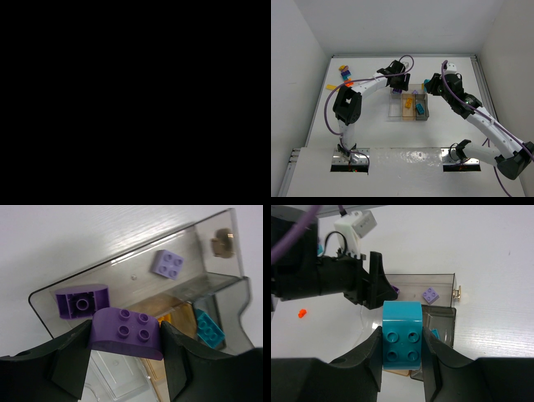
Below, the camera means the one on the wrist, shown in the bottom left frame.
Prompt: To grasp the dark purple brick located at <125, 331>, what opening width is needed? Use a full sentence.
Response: For the dark purple brick located at <125, 331>, the width is 1.3 in.

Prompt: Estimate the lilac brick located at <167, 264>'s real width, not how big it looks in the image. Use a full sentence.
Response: A grasp on the lilac brick located at <167, 264> requires a jaw opening of about 1.5 in.

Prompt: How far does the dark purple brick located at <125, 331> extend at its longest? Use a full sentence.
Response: The object referred to as the dark purple brick located at <125, 331> is roughly 2.1 in long.

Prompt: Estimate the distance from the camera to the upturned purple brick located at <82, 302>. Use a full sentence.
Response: Seen from the camera, the upturned purple brick located at <82, 302> lies at a depth of 7.3 in.

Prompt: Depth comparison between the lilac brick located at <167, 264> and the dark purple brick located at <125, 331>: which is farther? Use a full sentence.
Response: In terms of distance to the camera, between the lilac brick located at <167, 264> and the dark purple brick located at <125, 331> the larger belongs to the lilac brick.

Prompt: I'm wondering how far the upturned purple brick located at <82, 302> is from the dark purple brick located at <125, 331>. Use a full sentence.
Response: The vector from the dark purple brick located at <125, 331> to the upturned purple brick located at <82, 302> has a length of 3.5 in.

